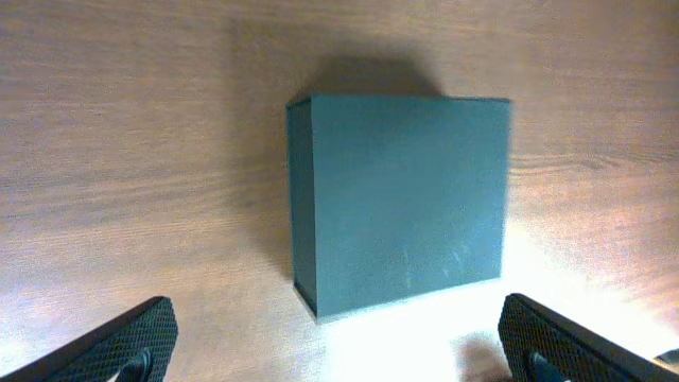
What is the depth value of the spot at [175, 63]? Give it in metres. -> Maybe 0.29 m.
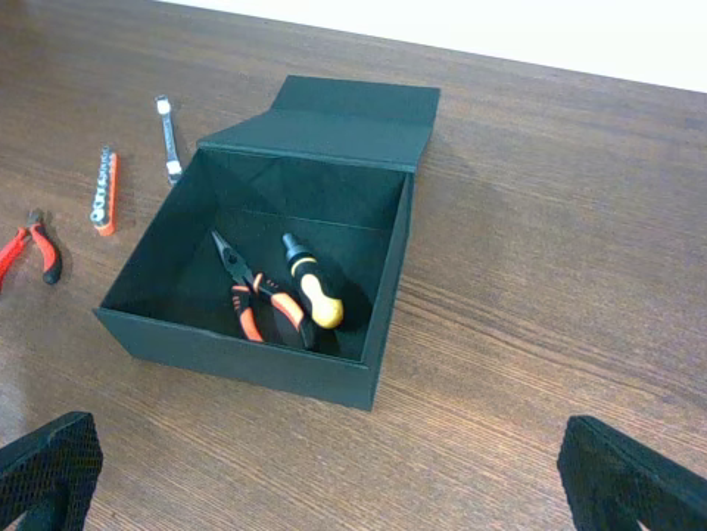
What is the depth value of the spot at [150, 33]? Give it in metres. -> Maybe 0.73 m.
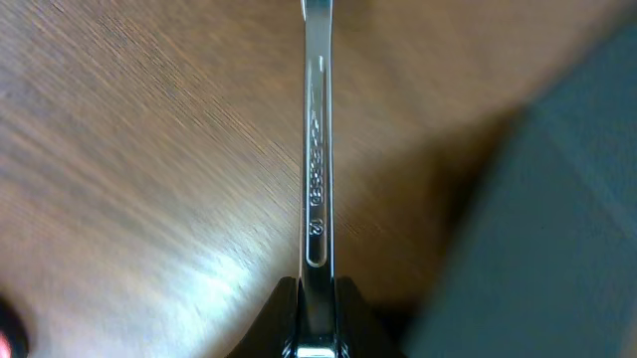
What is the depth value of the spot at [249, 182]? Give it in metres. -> Maybe 0.16 m.
